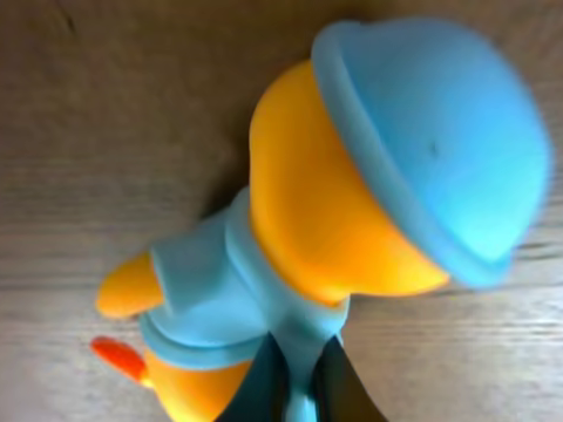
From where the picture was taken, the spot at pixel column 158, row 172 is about 12.0 cm away.
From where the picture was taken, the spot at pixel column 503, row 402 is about 13.5 cm away.
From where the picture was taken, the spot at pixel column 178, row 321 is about 8.9 cm away.
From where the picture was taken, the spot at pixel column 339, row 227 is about 7.0 cm away.
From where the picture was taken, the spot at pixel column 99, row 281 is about 13.2 cm away.
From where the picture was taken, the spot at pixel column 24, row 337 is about 14.3 cm away.
